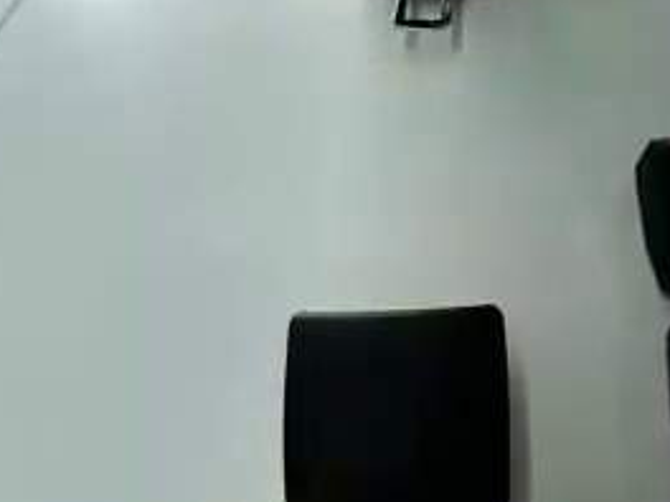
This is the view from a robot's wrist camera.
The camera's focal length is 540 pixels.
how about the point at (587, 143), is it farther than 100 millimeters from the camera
yes
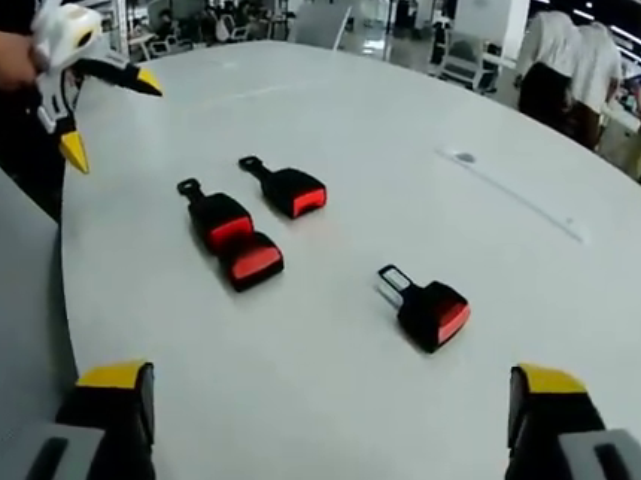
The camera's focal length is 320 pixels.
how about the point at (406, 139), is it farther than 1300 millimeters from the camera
no
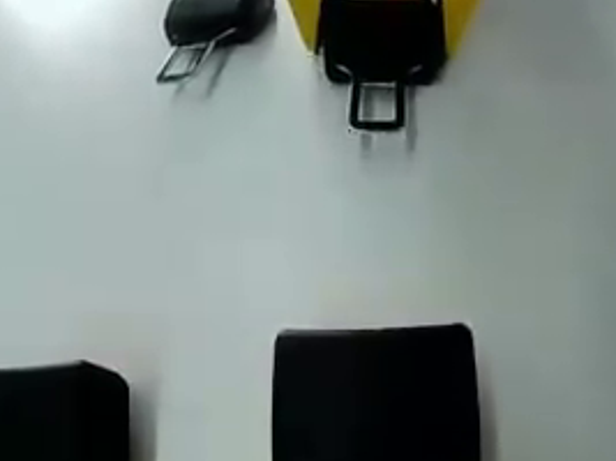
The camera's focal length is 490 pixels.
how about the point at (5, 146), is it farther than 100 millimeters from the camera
yes
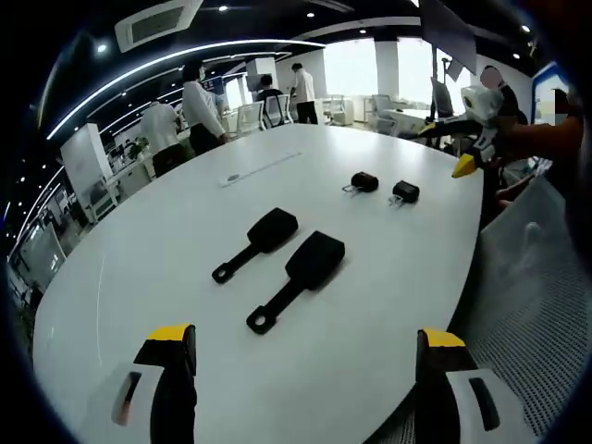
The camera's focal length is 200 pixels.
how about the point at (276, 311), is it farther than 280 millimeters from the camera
no
